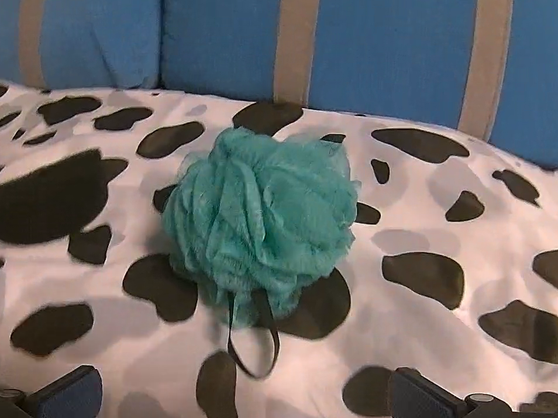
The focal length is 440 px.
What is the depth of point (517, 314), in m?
0.284
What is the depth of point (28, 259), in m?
0.337
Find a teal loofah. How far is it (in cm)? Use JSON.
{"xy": [260, 213], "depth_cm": 25.5}
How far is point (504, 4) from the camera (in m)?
0.357
